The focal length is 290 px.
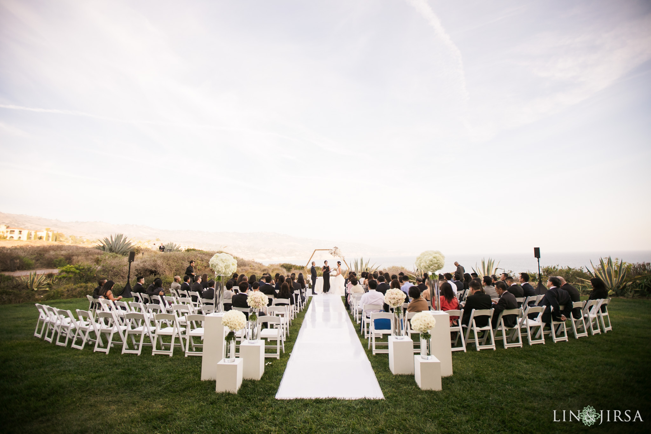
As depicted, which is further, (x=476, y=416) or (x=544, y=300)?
(x=544, y=300)

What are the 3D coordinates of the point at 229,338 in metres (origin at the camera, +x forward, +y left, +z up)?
(4.14, 1.37, -1.72)

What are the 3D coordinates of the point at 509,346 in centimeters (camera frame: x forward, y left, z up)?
(588, -373, -261)

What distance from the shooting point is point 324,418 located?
10.9ft

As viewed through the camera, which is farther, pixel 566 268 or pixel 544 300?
pixel 566 268

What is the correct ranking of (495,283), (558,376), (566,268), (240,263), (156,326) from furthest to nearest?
(240,263) > (566,268) > (495,283) > (156,326) > (558,376)

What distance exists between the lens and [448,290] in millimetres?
6312

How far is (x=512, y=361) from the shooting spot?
5.09 meters

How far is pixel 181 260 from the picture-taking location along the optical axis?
19.5 meters

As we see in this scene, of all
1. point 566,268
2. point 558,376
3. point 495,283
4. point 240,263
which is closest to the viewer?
point 558,376

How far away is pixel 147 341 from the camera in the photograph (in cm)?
684

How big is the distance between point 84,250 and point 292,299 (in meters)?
17.7

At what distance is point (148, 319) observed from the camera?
5.90 metres

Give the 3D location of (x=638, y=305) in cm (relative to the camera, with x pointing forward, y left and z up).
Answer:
(549, -591, -168)

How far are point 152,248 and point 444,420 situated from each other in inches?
983

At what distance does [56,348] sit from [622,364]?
9861 millimetres

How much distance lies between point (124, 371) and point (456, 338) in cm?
622

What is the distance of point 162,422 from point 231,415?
758mm

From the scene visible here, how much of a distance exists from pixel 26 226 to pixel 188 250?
1360cm

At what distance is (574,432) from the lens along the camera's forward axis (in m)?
3.03

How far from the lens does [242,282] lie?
22.6 feet

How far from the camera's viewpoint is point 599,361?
462 cm

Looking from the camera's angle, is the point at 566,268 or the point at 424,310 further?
the point at 566,268
